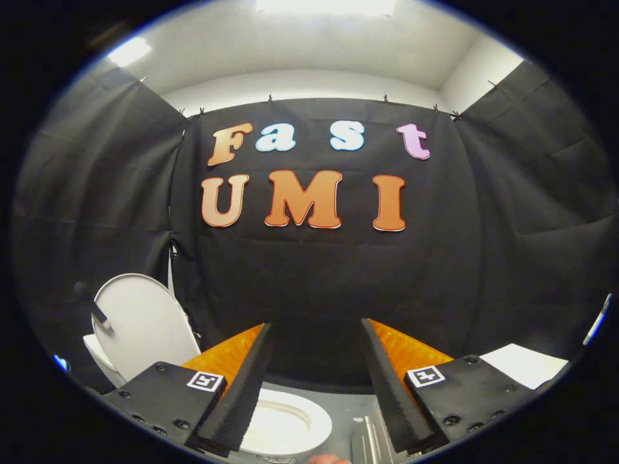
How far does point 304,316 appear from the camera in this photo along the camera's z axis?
3.376 ft

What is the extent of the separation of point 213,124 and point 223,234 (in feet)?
3.334

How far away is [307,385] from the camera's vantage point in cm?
99.3

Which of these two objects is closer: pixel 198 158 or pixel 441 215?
pixel 441 215

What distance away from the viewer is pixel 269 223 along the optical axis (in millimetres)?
1093

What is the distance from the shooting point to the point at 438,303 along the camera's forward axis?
0.886 m

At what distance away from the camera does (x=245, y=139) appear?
46.65 inches

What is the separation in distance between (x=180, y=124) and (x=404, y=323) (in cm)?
224.9

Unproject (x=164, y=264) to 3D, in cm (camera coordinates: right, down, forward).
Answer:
(-109.5, 27.3, 125.9)

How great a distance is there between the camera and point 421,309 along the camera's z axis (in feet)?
2.968

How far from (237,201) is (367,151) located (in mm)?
797

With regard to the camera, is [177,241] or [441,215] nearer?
[441,215]

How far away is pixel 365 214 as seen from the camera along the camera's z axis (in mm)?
996

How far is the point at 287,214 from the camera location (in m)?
1.080

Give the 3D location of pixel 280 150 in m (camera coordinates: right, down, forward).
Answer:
(-0.174, -0.547, 1.123)

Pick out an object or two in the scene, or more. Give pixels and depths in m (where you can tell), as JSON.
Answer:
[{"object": "black cloth wall", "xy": [310, 283], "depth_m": 1.030}, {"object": "toilet lid", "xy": [146, 322]}]

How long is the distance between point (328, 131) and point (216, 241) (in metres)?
0.994
